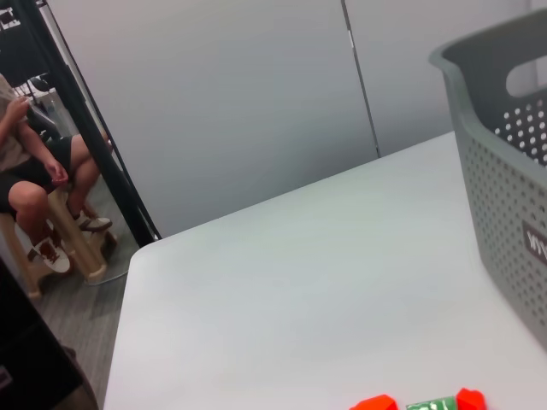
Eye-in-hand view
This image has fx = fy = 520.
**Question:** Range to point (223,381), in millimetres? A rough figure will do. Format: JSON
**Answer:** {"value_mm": 428}

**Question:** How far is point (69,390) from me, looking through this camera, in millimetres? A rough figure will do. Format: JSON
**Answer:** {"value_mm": 649}

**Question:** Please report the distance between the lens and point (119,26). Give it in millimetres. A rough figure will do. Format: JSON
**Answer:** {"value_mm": 703}

